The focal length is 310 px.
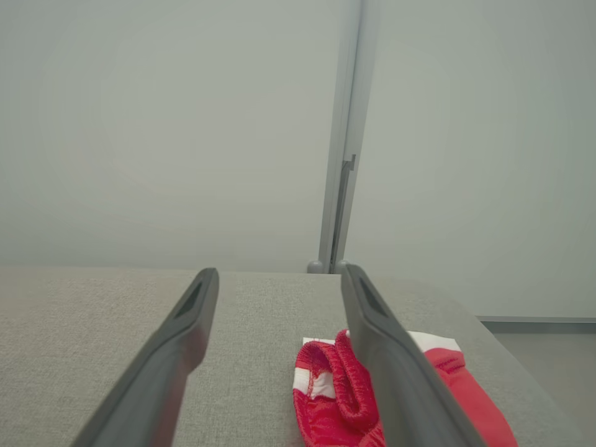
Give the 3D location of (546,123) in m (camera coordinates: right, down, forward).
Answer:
(0.534, -0.215, 0.688)

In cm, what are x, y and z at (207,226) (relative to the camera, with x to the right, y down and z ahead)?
(-21.4, 0.8, 71.3)

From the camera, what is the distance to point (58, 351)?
0.903 ft

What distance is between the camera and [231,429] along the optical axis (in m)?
0.231

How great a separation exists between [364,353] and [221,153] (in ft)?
2.031

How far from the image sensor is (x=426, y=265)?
0.816 metres

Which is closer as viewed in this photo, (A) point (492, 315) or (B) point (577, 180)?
(B) point (577, 180)

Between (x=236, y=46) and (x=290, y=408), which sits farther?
(x=236, y=46)

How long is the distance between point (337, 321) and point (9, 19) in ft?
2.518

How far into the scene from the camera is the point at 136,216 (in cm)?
68.8

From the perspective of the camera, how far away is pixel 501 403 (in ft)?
0.929

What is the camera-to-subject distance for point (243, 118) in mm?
624

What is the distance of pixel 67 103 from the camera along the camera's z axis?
1.891 feet

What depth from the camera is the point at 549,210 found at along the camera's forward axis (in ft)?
2.544

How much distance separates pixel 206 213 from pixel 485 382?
0.583 meters

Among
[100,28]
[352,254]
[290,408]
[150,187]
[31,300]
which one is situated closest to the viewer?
[290,408]

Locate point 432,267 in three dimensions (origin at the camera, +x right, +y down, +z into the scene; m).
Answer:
(0.343, 0.112, 0.819)

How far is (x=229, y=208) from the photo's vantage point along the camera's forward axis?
699mm

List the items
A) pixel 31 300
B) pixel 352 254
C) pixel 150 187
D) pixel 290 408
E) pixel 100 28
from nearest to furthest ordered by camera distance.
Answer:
pixel 290 408 < pixel 31 300 < pixel 100 28 < pixel 150 187 < pixel 352 254

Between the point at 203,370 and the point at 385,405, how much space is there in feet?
0.817

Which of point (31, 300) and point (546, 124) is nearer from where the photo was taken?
point (31, 300)

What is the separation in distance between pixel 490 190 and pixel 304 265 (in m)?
0.468

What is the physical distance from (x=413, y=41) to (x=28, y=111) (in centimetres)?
78.1
